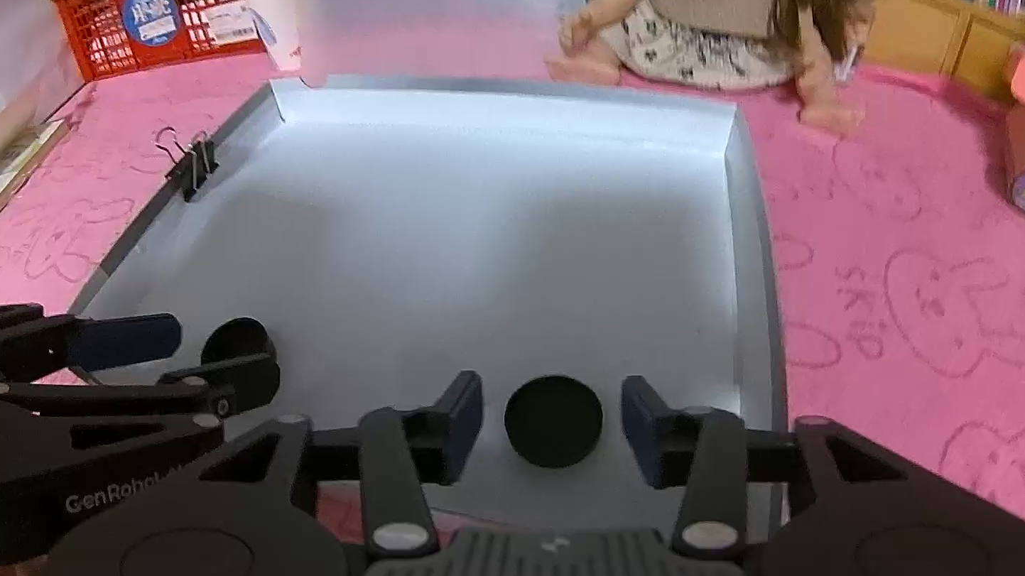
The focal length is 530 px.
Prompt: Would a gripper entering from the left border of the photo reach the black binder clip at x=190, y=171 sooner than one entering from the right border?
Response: yes

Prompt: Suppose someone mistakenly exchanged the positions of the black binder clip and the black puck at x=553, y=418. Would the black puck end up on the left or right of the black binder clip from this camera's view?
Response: left

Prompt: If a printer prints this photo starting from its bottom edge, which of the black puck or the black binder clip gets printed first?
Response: the black puck

